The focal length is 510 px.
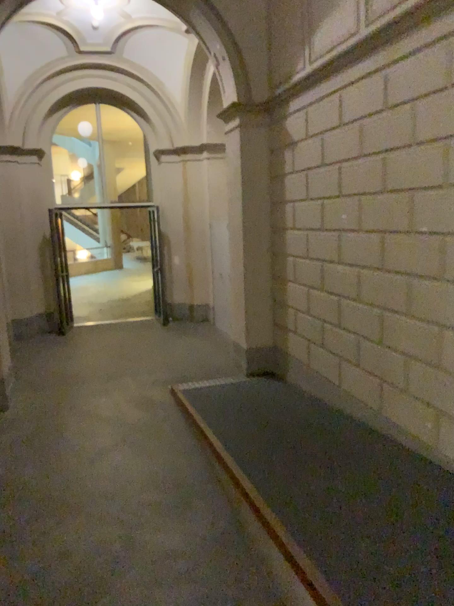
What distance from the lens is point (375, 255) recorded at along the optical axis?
149 inches

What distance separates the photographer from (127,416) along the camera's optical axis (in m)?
4.91

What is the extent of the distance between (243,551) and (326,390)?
7.06ft

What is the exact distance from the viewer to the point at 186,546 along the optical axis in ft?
9.78

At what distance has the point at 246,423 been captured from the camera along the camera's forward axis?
426cm

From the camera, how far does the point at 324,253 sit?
4.65m

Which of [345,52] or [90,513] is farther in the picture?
[345,52]

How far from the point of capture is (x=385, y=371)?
12.5 ft

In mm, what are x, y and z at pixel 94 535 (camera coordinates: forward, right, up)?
(3127, -822, -1439)

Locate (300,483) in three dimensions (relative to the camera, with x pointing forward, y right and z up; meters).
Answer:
(3.11, 0.44, -1.11)

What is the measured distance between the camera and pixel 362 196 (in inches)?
153

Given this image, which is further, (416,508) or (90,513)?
(90,513)

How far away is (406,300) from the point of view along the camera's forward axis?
11.3ft

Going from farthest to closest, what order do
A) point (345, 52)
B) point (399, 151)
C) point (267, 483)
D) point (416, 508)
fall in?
point (345, 52) > point (399, 151) > point (267, 483) > point (416, 508)

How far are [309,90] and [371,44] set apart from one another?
1.01 metres

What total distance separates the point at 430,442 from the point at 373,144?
2.11 meters

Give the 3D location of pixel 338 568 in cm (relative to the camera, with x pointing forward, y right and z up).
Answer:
(225, 49, -118)

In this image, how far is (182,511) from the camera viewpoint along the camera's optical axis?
3332mm

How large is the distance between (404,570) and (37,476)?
9.05 ft

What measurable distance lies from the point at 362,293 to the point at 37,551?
9.40 feet

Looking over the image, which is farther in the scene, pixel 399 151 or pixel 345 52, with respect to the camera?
pixel 345 52

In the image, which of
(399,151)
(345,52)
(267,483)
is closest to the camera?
(267,483)

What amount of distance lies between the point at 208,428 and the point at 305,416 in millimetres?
902
